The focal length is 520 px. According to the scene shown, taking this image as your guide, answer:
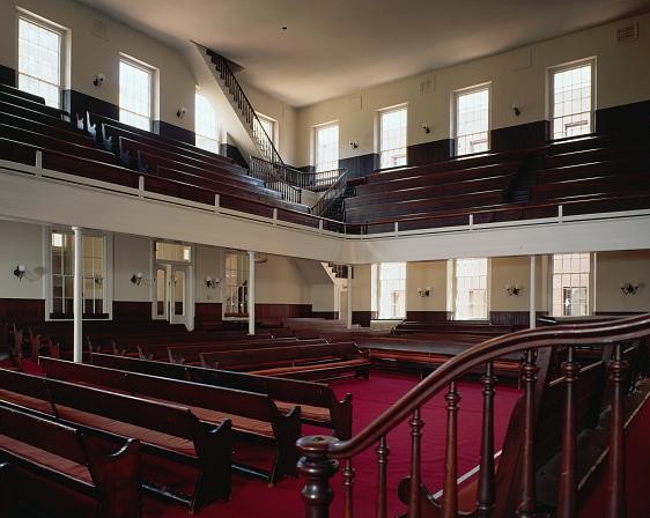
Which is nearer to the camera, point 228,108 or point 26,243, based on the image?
point 26,243

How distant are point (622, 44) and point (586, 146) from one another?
103 inches

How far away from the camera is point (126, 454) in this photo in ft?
8.48

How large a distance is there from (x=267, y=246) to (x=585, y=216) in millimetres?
6655

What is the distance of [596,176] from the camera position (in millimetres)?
11915

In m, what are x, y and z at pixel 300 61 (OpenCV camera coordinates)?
(-0.73, -5.76, 15.19)

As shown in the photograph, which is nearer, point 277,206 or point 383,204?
point 277,206

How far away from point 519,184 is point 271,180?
736 cm

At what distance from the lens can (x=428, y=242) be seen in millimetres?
12702

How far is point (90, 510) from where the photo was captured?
110 inches

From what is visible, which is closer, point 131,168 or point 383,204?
point 131,168

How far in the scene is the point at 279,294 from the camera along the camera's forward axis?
52.4 ft

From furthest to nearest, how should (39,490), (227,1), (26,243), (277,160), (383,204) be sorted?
(277,160)
(383,204)
(227,1)
(26,243)
(39,490)

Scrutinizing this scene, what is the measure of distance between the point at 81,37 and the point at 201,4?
292 centimetres

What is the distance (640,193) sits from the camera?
10.5m

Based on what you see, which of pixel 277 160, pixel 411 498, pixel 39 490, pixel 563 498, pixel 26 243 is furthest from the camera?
pixel 277 160

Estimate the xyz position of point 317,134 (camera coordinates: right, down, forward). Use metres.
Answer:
(-0.28, -4.51, 18.87)

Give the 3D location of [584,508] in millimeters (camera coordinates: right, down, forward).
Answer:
(925, 888, 1875)

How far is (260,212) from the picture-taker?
1141 cm

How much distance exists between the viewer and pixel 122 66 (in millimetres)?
13288

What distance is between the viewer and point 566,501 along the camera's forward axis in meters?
1.49

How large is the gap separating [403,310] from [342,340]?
19.0 feet

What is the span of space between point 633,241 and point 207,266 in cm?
961
